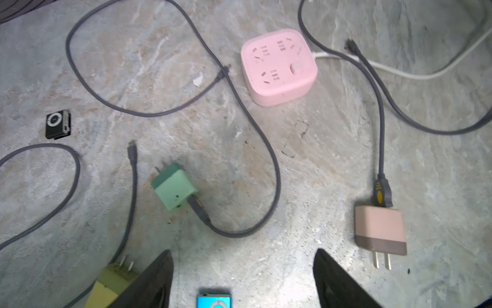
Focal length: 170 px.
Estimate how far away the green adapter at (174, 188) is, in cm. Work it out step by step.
True size ~ 4.8 cm
Opposite edges: (162, 171), (185, 203)
Size in pixels = sqrt((185 - 162)**2 + (203 - 171)**2) = 39 px
Distance from the camera = focal length * true size / size in pixels = 170 * 4.8 / 39 = 20.9 cm
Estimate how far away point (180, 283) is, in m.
0.210
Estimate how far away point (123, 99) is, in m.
0.284
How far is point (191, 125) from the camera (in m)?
0.263
